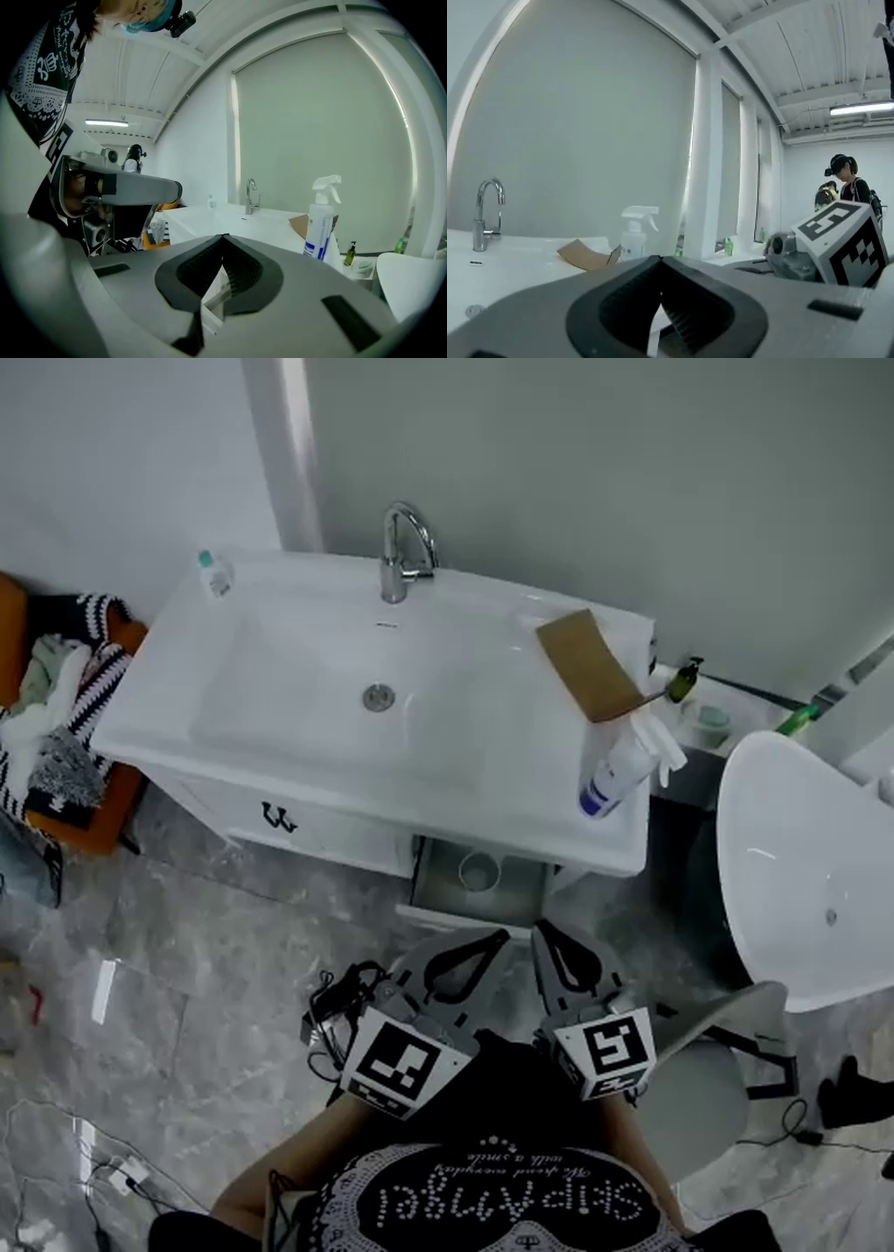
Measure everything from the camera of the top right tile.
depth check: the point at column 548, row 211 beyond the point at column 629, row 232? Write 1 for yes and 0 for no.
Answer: 1
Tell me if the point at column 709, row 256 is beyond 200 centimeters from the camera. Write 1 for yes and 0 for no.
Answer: 0
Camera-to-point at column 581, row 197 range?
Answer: Maybe 84.9 centimeters.
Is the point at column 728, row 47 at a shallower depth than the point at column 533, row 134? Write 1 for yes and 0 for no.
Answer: 0
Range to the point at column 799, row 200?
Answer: Close to 312.8 centimeters.
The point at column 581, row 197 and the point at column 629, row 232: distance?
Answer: Around 63.1 centimeters.
